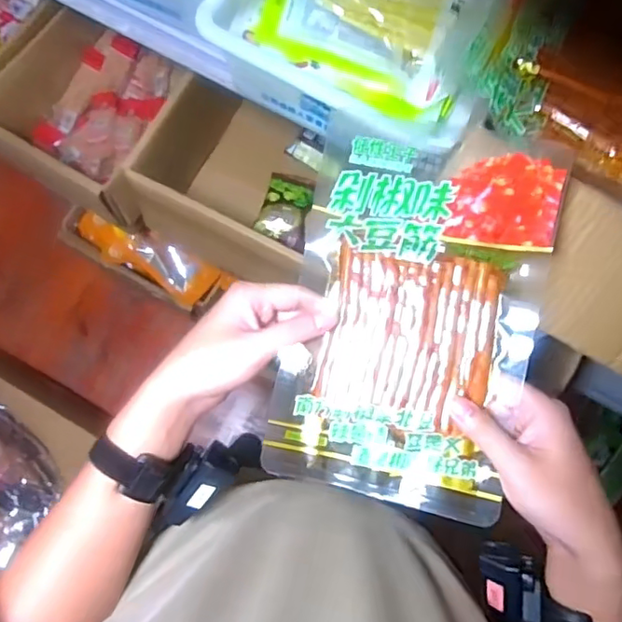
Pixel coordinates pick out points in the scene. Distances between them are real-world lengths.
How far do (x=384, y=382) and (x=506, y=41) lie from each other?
1.013 feet

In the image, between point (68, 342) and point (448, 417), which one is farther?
point (68, 342)

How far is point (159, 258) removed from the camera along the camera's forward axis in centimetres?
114.0

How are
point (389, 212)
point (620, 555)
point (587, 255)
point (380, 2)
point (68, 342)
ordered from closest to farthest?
point (620, 555)
point (389, 212)
point (587, 255)
point (380, 2)
point (68, 342)

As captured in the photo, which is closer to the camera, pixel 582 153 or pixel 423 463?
pixel 423 463

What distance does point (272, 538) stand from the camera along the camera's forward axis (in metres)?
0.397

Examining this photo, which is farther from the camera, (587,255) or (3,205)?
(3,205)

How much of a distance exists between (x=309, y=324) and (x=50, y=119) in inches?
33.68

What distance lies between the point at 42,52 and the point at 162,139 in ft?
1.083

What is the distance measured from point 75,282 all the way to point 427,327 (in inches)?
53.78

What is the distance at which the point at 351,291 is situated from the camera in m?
0.432

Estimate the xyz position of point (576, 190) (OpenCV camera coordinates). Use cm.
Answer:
(21.2, -9.6, 46.2)

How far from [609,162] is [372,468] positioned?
0.319 metres

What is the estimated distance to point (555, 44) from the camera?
48.3 centimetres

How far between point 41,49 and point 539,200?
88.6 cm

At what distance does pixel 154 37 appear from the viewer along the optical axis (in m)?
0.684

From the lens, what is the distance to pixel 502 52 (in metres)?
0.486

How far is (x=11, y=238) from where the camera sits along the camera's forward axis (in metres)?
1.670

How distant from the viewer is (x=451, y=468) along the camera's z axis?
0.420m

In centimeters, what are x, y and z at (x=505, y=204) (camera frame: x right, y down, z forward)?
(14.3, -7.8, 42.3)

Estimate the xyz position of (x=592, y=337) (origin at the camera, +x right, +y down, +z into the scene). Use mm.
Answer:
(243, 22, 502)

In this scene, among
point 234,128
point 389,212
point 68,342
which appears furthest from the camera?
point 68,342

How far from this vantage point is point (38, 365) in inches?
59.86
